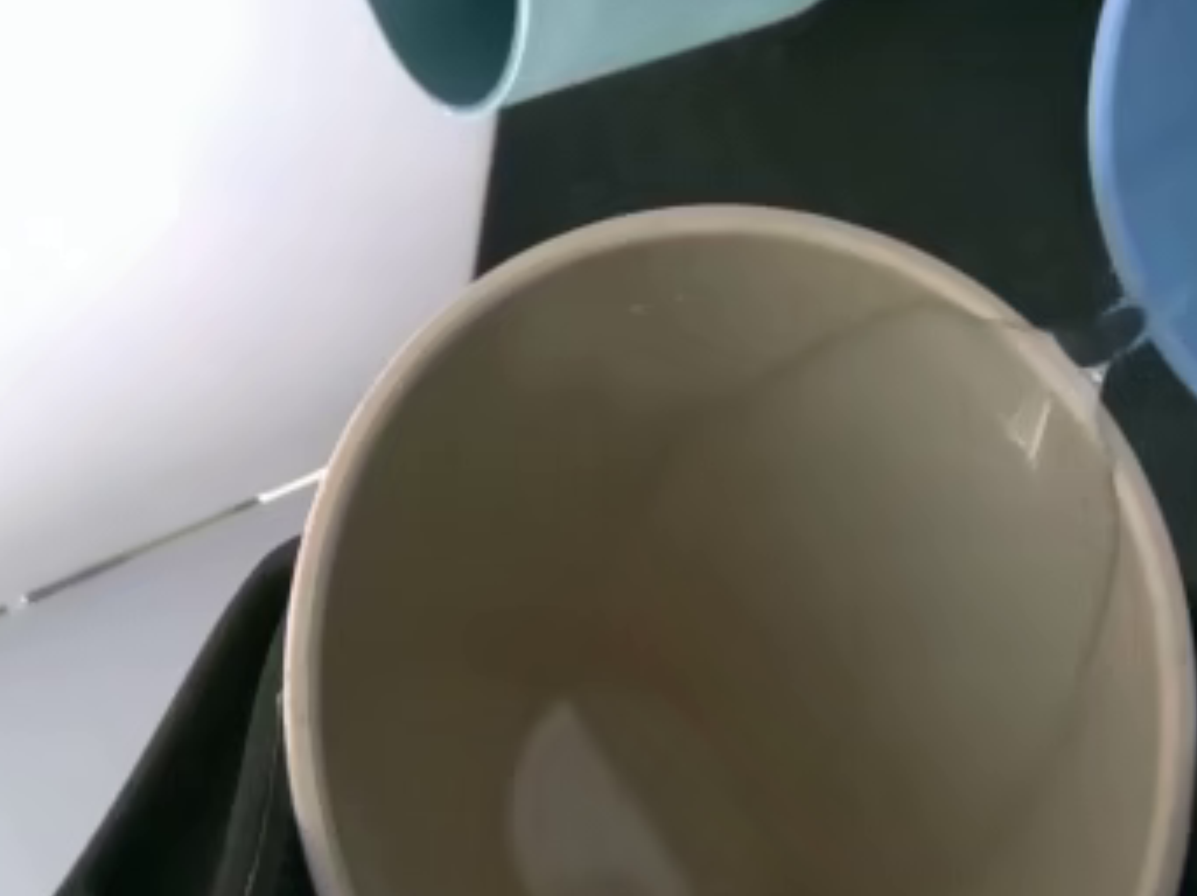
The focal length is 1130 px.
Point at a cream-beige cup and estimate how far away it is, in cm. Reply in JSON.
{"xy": [715, 446], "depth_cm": 11.4}
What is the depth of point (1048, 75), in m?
0.234
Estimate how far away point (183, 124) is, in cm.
36.7
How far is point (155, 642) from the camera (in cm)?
50.2
